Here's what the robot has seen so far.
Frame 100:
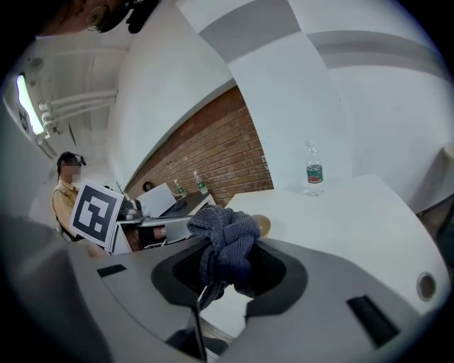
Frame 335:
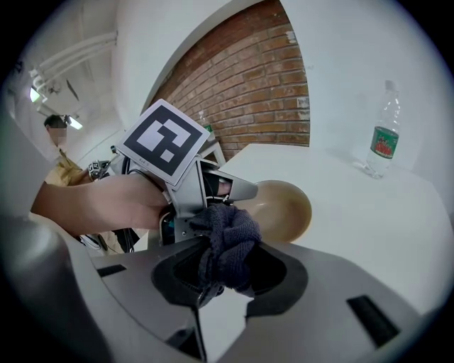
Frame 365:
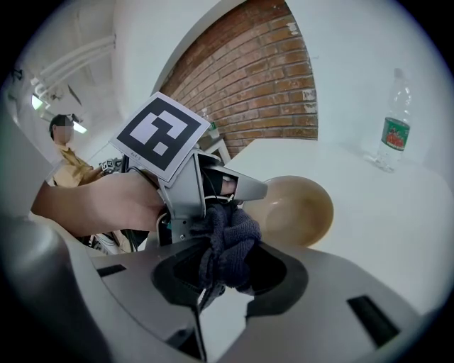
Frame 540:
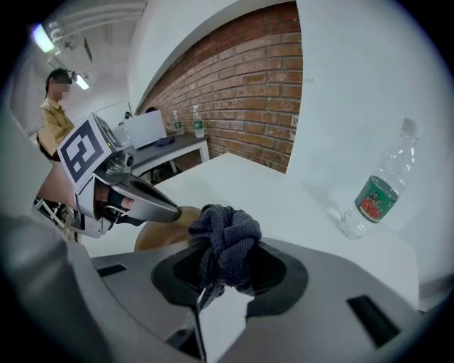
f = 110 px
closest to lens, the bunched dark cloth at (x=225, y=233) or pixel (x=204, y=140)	bunched dark cloth at (x=225, y=233)
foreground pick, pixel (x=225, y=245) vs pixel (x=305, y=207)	pixel (x=225, y=245)
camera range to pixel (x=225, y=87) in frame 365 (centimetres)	52.1
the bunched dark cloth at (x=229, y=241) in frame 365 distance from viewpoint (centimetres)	6.7
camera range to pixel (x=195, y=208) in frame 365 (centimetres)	9.8
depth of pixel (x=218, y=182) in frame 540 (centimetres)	29.7
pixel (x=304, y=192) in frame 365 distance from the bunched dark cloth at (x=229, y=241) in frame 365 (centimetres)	14.0
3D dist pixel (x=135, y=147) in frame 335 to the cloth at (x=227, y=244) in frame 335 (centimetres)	11.4
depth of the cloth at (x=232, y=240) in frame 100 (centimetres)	8.7
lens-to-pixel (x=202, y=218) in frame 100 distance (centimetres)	9.9
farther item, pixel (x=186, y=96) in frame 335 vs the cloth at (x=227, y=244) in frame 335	pixel (x=186, y=96) in frame 335
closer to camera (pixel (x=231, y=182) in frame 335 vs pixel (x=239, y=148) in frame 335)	pixel (x=231, y=182) in frame 335
